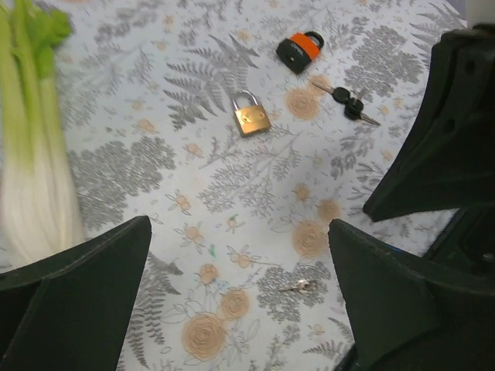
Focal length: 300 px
Q: If the arm slides the key at column 341, row 94 to the left in the image, does that move it away from or toward the brass padlock at column 251, row 117?
A: toward
Q: To find the key at column 341, row 94 in the image after spotting the brass padlock at column 251, row 117, should I look right or left?
A: right
Q: Camera's-eye view: which sideways move, right or left, would carry the gripper clear of the orange-and-black padlock at column 298, row 50?
A: left
